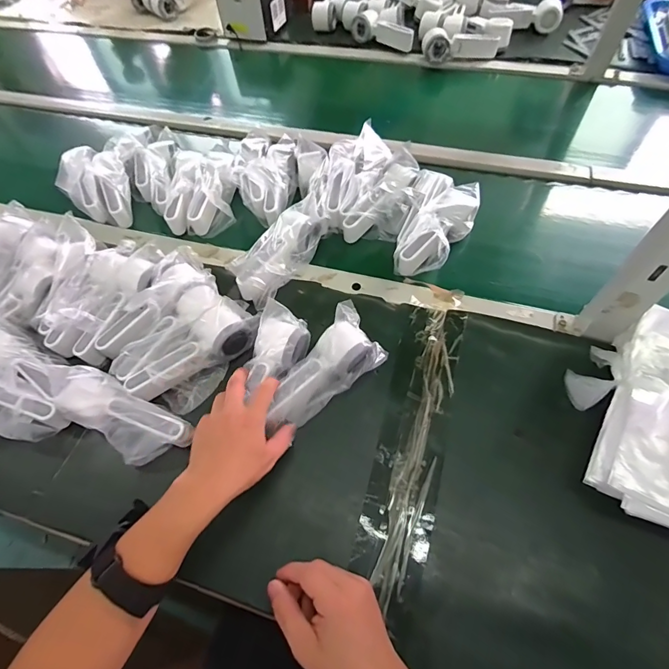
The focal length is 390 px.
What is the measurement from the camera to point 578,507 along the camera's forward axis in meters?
0.404

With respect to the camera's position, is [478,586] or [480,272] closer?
[478,586]

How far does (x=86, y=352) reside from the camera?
52.4 cm

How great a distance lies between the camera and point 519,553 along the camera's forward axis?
0.400 metres

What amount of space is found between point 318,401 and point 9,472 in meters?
0.385

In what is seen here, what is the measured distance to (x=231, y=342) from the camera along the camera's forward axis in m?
0.509

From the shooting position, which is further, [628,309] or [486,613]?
[628,309]

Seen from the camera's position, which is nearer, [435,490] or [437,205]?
[435,490]

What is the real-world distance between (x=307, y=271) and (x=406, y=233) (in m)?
0.159

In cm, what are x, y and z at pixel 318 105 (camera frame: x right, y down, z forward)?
(-5.4, -77.9, 132.1)

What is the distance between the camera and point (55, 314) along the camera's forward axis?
1.735 ft

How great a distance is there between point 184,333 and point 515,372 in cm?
43.2

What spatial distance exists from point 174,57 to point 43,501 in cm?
188.8

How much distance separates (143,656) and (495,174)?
40.07 inches

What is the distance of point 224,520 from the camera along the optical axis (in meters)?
0.434

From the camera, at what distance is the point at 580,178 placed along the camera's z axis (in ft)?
2.213

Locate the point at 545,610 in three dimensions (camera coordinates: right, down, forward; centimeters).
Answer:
(20.4, 26.6, 37.6)

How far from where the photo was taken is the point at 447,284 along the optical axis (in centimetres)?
60.8

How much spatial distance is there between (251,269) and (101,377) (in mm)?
234

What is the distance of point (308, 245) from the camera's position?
60.6 cm

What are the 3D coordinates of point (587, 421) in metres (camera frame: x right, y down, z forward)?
(0.284, 0.097, 0.438)

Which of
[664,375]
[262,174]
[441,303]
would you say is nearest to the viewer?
[664,375]

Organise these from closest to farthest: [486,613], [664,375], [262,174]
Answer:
[486,613], [664,375], [262,174]
